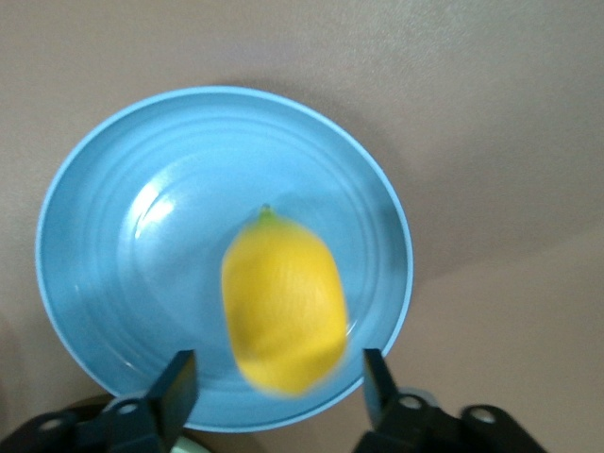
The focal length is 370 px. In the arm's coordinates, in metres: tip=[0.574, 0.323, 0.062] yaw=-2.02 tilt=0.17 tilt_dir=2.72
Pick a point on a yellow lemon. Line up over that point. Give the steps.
Yellow lemon: at (283, 316)
Going straight down, the gripper lands at: (282, 338)
Offset right in the picture ~ 0.001 m
Offset up in the picture ~ 0.012 m
Picture right, in the arm's axes = (cos(yaw), sin(yaw)) = (cos(-2.02), sin(-2.02)) = (-0.434, -0.901)
Picture up, in the arm's axes = (-sin(yaw), cos(yaw)) = (0.901, -0.434)
Move = offset right * picture right + offset up * picture up = 0.001 * (-0.434, -0.901) + 0.012 * (0.901, -0.434) = (0.010, -0.006) m
Goal = tip + move = (0.574, 0.323) + (0.010, -0.006) = (0.584, 0.317) m
Distance to move = sqrt(0.010**2 + (-0.006)**2) = 0.012 m
Lined up before moving (within 0.02 m)? 0.012 < 0.02, so yes
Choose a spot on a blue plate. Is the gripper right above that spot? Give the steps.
Blue plate: at (113, 236)
Going straight down, the gripper lands at: (282, 338)
Offset right in the picture ~ -0.100 m
Offset up in the picture ~ 0.041 m
Picture right, in the arm's axes = (cos(yaw), sin(yaw)) = (cos(-2.02), sin(-2.02)) = (-0.434, -0.901)
Picture up, in the arm's axes = (-sin(yaw), cos(yaw)) = (0.901, -0.434)
Move = offset right * picture right + offset up * picture up = -0.100 * (-0.434, -0.901) + 0.041 * (0.901, -0.434) = (0.080, 0.072) m
Goal = tip + move = (0.574, 0.323) + (0.080, 0.072) = (0.654, 0.395) m
Distance to move = sqrt(0.080**2 + 0.072**2) = 0.108 m
Lined up (within 0.02 m)? 0.108 >= 0.02, so no
